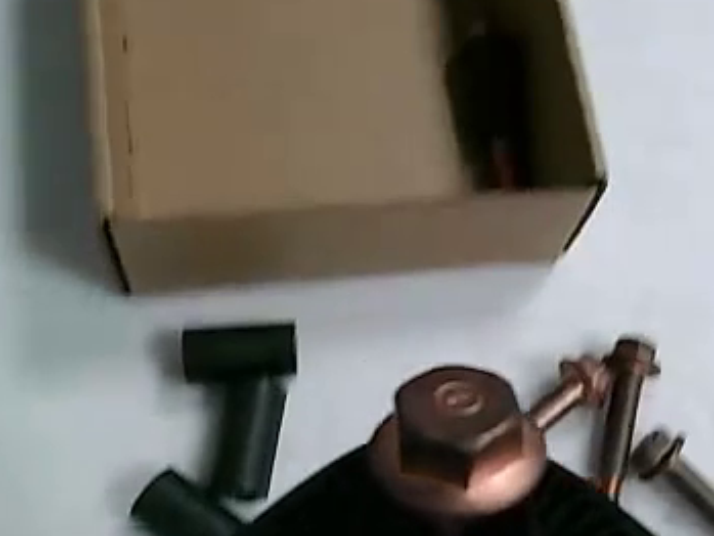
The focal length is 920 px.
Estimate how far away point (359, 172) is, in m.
0.333
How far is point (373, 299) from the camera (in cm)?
31.8
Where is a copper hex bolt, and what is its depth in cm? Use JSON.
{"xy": [631, 361], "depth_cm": 31.4}
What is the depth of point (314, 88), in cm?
34.3
